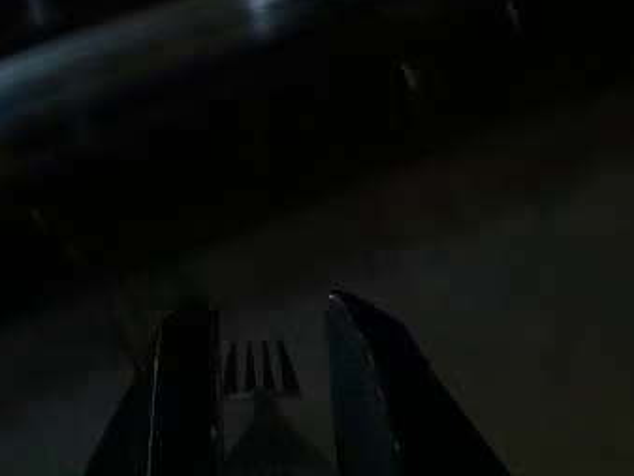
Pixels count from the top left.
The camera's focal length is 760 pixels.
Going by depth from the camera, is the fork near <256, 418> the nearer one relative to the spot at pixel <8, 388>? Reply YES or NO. YES.
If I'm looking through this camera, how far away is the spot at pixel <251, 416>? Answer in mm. It's 90 millimeters away.
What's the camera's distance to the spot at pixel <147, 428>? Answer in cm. Somewhere near 7.7 centimeters.
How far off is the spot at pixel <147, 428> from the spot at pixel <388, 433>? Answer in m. About 0.025 meters, straight-line.
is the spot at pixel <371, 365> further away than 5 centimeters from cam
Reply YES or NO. YES.
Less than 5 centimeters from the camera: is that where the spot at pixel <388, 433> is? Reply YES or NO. NO.
